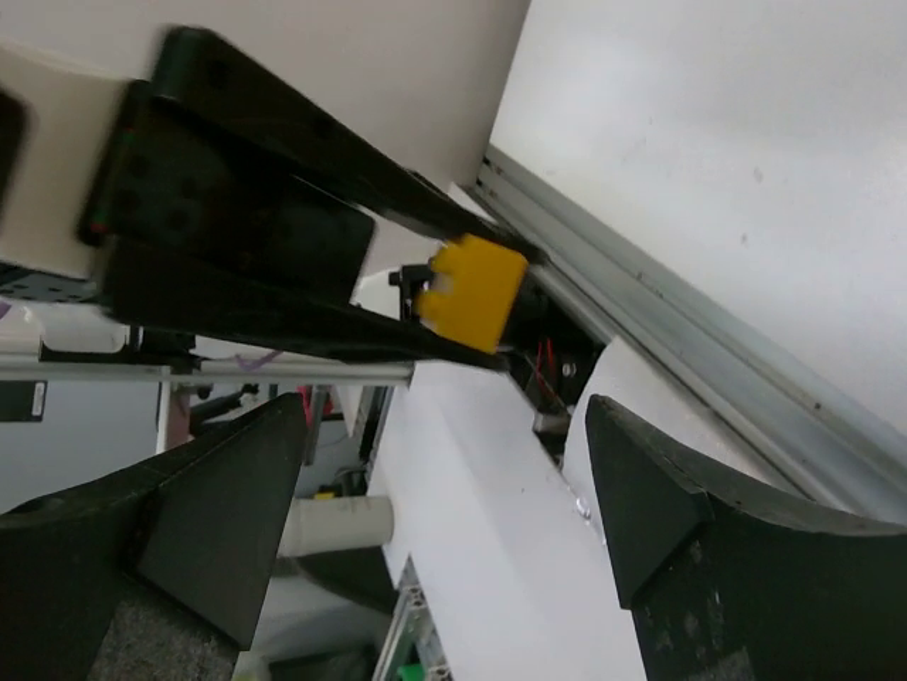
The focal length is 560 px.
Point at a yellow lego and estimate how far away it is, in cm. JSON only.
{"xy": [468, 304], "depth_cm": 17.1}
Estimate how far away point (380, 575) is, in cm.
181.3
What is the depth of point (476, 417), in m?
0.68
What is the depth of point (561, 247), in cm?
55.2
